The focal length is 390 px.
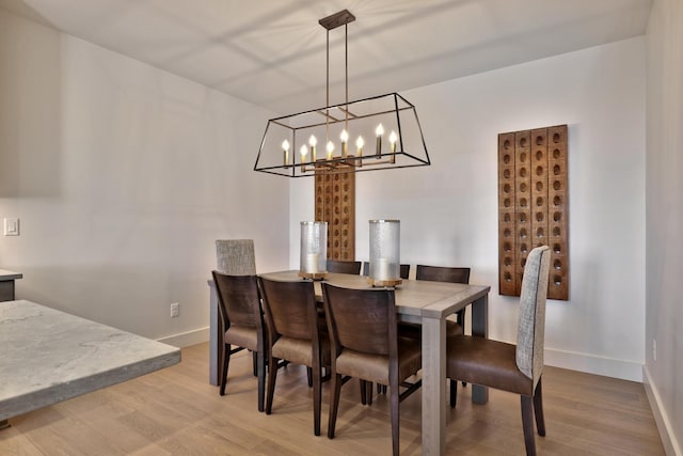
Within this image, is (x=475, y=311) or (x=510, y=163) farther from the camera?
(x=510, y=163)

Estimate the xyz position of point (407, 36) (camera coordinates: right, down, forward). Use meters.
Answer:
(0.48, -1.41, 2.87)

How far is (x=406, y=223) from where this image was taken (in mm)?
3990

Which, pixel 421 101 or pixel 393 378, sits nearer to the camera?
pixel 393 378

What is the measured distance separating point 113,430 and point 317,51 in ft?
9.56

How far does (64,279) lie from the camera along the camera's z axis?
2.93m

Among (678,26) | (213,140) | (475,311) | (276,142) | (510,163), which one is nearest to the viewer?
(678,26)

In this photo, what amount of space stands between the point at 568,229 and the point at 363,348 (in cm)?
215

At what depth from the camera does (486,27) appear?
2756mm

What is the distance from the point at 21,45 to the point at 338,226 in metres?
3.07

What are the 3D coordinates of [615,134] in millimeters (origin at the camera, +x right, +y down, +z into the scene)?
(2100, -720, 2986)

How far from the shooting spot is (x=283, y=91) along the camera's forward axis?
158 inches

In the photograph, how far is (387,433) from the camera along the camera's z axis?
2.16 m

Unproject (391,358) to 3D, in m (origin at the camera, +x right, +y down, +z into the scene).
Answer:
(0.24, 0.64, 1.92)

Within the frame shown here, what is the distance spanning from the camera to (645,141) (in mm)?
2861

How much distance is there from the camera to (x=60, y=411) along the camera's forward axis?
237 cm

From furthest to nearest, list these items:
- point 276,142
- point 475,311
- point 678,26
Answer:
point 276,142, point 475,311, point 678,26

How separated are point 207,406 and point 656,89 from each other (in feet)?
11.3

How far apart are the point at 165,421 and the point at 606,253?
3296 mm

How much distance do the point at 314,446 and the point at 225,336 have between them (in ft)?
3.22

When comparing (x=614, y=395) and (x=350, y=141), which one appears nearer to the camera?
(x=614, y=395)

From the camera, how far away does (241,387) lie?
9.08 feet

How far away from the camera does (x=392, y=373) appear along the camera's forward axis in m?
1.92
